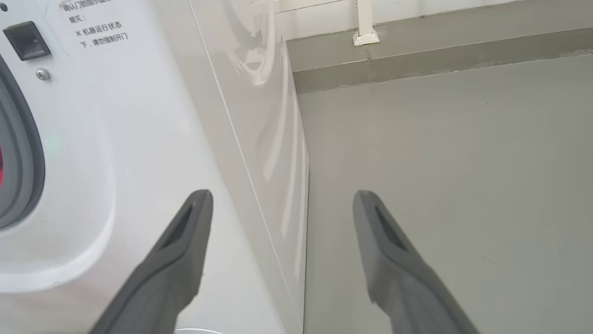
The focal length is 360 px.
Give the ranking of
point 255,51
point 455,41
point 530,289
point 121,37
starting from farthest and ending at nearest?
point 455,41 > point 530,289 > point 255,51 > point 121,37

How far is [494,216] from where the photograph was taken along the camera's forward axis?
23.10 inches

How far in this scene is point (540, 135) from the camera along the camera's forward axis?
71.1 centimetres

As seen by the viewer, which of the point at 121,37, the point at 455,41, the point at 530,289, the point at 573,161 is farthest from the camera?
the point at 455,41

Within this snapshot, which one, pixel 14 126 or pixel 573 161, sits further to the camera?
pixel 573 161

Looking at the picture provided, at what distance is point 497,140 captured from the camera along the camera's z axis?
28.47 inches

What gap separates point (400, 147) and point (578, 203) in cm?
30.5

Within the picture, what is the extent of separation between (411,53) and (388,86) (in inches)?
3.89

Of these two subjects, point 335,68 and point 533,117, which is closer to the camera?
point 533,117

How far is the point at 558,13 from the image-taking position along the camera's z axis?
922 mm

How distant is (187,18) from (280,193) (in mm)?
252

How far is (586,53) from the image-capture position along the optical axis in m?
0.90

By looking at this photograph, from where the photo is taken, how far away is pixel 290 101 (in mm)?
577

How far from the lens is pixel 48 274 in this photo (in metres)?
0.35

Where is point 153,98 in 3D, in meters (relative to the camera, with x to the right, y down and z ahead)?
(-0.082, -0.039, 0.195)

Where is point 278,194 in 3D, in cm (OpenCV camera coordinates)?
(-2.1, 3.2, 40.7)

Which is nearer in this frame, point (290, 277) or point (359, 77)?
point (290, 277)

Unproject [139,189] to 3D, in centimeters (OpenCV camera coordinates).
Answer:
(-11.1, 1.7, 24.4)

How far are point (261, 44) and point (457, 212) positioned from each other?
1.409 feet

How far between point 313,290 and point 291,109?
11.15 inches

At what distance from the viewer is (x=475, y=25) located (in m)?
0.95

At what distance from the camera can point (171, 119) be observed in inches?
8.04

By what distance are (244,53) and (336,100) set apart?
66.1 cm
